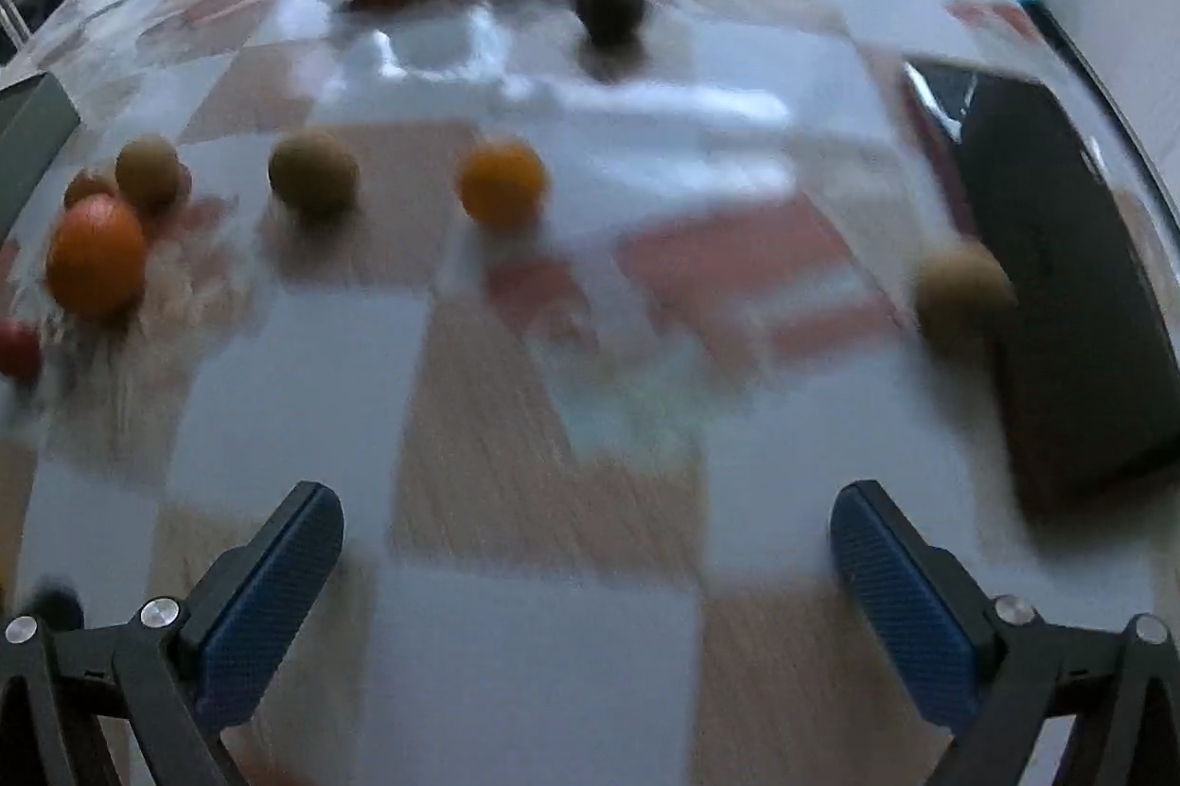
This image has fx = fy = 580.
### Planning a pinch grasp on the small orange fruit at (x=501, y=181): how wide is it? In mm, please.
23

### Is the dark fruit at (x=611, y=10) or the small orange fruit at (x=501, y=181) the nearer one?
small orange fruit

